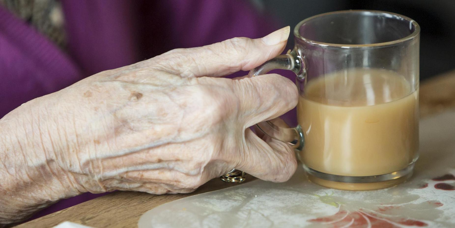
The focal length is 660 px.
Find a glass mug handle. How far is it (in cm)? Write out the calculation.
Pixel: (301, 74)
Endpoints: (281, 55), (285, 142)
Apparent size = √((285 - 281)² + (142 - 55)²) = 87 px
True size ≈ 5.2 cm
Distance from the camera = focal length × true size / apparent size = 660 × 5.2 / 87 = 39.4 cm
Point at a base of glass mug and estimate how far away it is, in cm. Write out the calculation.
Pixel: (359, 180)
Endpoints: (309, 180), (411, 174)
Apparent size = √((411 - 309)² + (180 - 174)²) = 102 px
True size ≈ 6.1 cm
Distance from the camera = focal length × true size / apparent size = 660 × 6.1 / 102 = 39.5 cm
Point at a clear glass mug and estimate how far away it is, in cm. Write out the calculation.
Pixel: (354, 98)
Endpoints: (351, 10), (355, 189)
Apparent size = √((355 - 351)² + (189 - 10)²) = 179 px
True size ≈ 10.4 cm
Distance from the camera = focal length × true size / apparent size = 660 × 10.4 / 179 = 38.3 cm
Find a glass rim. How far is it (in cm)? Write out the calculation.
Pixel: (357, 46)
Endpoints: (294, 32), (419, 29)
Apparent size = √((419 - 294)² + (32 - 29)²) = 125 px
True size ≈ 7.1 cm
Distance from the camera = focal length × true size / apparent size = 660 × 7.1 / 125 = 37.5 cm
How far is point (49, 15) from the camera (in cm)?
49.6
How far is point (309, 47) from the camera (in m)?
0.378
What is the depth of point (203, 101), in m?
0.355
